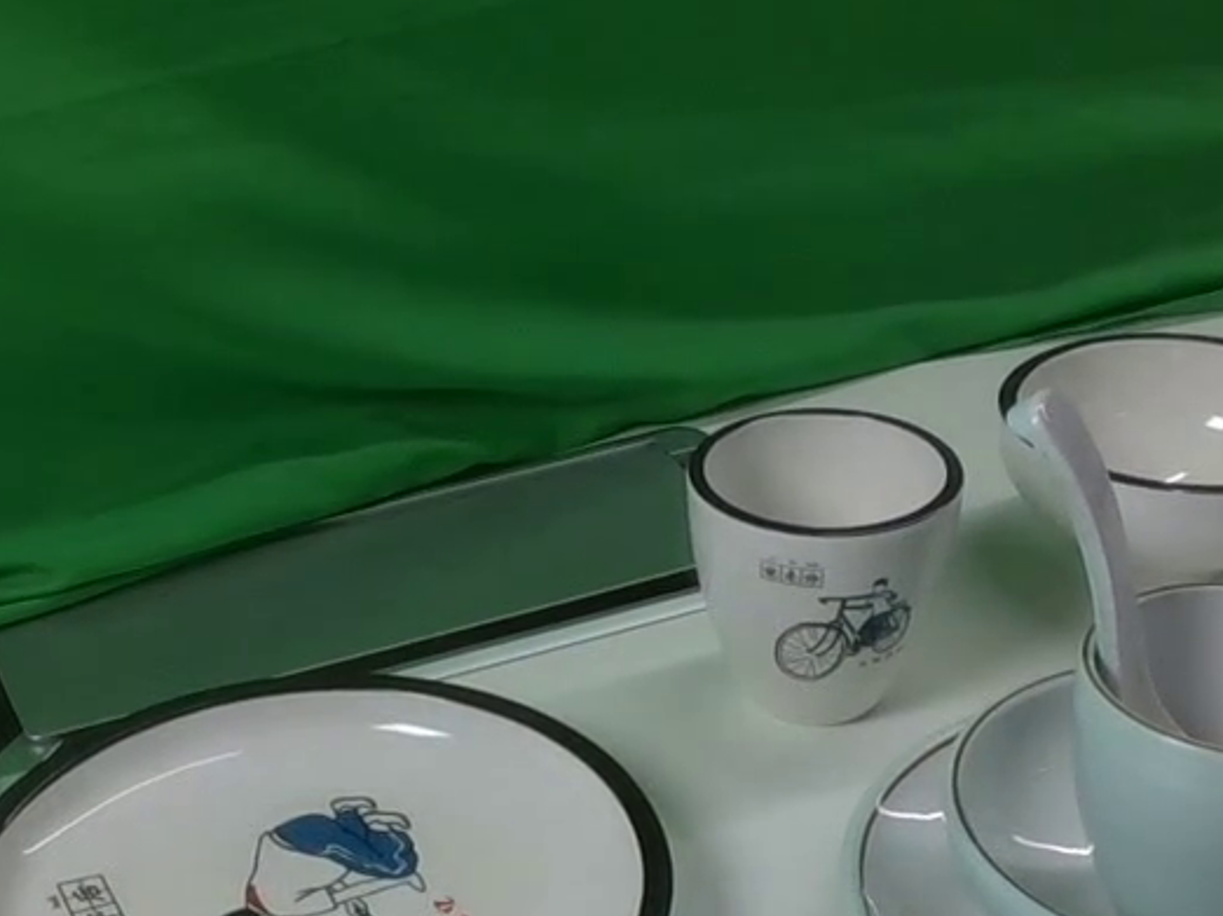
Query: Can I get the width of the cup at <821, 483> in m? Just the number.
Result: 0.068
Query: How far away from the viewer does the cup at <821, 483> sit in m? Just the number.
Result: 0.624
